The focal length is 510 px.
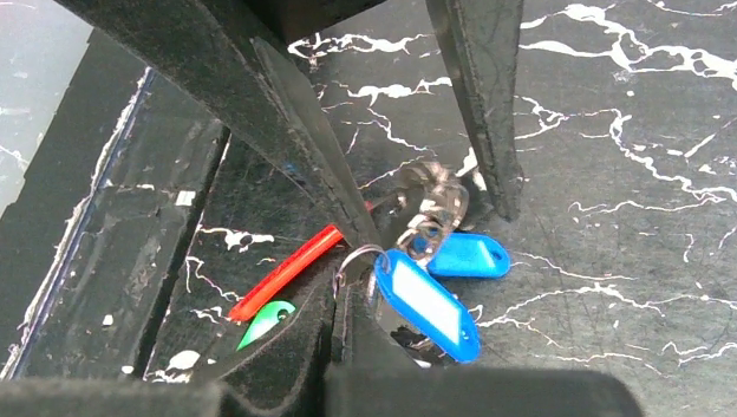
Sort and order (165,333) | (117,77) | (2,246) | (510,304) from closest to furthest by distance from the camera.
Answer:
1. (510,304)
2. (165,333)
3. (2,246)
4. (117,77)

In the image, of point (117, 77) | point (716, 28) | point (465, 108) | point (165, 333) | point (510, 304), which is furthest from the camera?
point (117, 77)

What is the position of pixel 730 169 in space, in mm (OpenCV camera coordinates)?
(162, -17, 230)

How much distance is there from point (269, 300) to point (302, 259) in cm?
2.5

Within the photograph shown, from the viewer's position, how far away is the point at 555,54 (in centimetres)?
27.5

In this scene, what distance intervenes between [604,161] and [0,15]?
0.436 meters

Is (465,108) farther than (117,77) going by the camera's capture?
No

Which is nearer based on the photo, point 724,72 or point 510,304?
point 510,304

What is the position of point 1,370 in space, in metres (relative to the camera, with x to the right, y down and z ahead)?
(-0.186, 0.082, 0.252)

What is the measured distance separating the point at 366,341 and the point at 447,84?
0.211 metres

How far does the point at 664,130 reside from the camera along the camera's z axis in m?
0.244

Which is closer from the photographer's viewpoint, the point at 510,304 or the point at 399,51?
the point at 510,304

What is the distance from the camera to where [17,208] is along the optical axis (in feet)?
0.979

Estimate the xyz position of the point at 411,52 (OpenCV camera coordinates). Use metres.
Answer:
(0.024, -0.088, 0.295)

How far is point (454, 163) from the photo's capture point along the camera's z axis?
257 millimetres

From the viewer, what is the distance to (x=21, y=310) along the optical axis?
26.6 centimetres

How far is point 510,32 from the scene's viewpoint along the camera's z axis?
0.380ft

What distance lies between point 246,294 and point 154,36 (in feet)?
0.543

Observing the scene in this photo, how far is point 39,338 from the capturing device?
260 millimetres

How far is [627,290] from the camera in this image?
8.45 inches

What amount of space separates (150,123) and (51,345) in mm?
137

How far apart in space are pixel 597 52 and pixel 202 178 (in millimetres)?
222

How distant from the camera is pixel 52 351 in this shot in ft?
0.836
